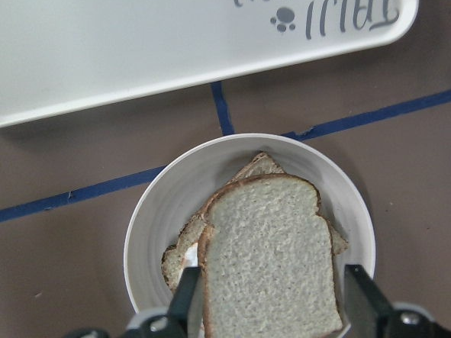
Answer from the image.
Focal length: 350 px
Teleop check — nudging the hand 8 inches forward, would it still be short of the bread located at (265, 246)? Write 1 for yes and 0 for no.
Answer:
0
